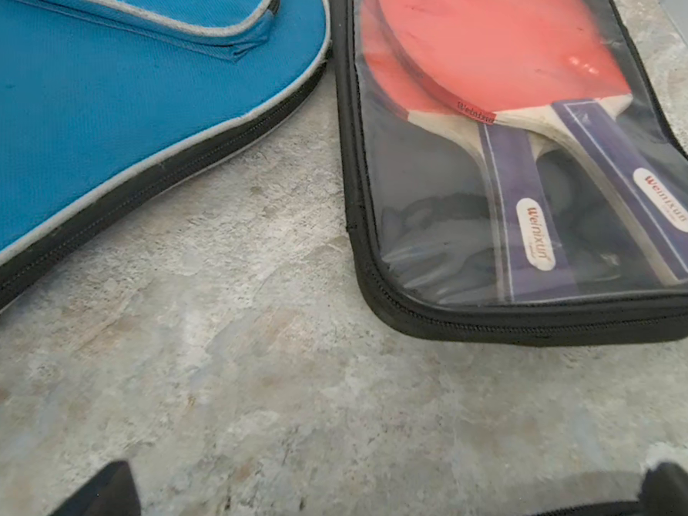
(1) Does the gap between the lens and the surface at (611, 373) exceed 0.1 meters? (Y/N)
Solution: Y
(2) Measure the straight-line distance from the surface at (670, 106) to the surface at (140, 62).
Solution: 32.5 centimeters or so.
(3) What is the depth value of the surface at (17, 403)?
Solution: Depth: 20.4 centimeters.
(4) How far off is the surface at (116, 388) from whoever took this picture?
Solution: Depth: 20.8 centimeters.
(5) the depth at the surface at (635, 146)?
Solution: About 23.8 centimeters from the camera.
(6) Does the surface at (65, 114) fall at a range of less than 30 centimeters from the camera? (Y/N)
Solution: Y
